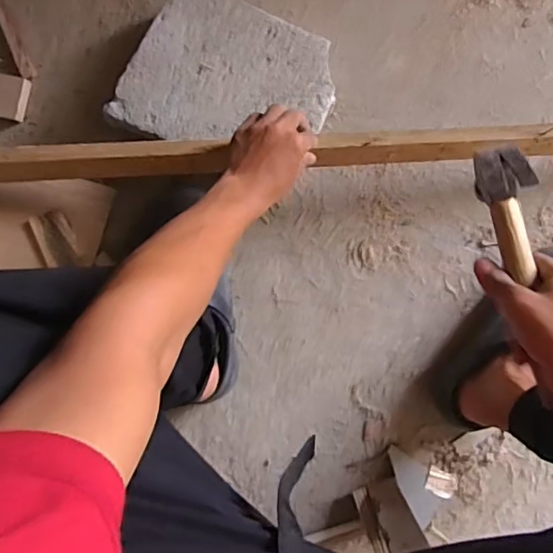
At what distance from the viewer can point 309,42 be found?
25.67 inches

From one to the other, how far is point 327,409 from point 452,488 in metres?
0.20

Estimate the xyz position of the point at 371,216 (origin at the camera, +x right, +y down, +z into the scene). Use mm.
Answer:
(132, -86, 732)

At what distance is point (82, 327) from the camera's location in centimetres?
31.7

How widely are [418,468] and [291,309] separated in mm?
271

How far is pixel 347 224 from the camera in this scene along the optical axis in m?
0.73

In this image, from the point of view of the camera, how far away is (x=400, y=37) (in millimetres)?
720

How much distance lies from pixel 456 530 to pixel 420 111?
57.3cm

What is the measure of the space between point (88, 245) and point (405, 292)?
0.42 metres

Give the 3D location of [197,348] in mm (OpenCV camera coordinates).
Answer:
(-82, 72, 595)

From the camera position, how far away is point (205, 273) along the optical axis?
1.318 ft

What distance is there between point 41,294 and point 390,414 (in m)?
0.50

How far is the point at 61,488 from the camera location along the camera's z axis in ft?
0.82

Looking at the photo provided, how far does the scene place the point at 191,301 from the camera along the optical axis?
1.251ft

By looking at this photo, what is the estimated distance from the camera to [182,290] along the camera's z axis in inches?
14.50

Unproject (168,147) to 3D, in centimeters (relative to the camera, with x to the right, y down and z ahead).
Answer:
(-12.4, -15.6, 63.3)

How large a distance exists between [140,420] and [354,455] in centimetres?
50.4

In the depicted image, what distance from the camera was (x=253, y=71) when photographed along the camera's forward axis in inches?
25.79
